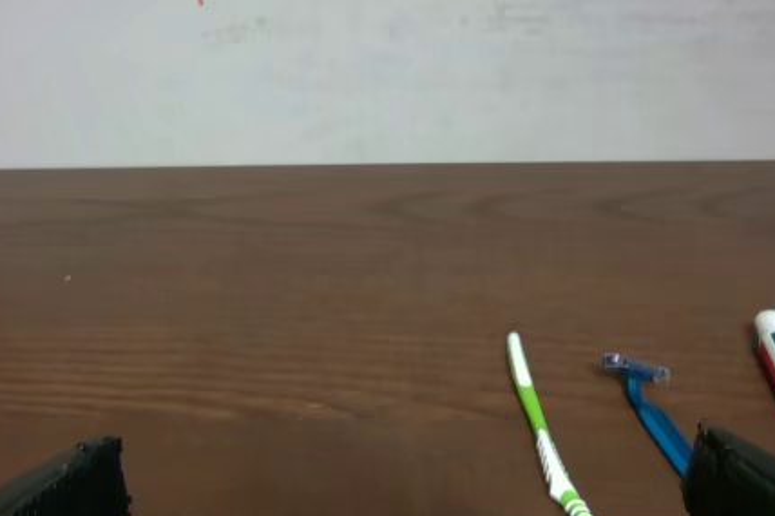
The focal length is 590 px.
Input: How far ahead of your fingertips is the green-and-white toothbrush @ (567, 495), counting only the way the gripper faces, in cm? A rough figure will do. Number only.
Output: 12
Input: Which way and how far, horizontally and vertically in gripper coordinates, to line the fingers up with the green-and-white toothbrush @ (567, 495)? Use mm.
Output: right 80, then down 143
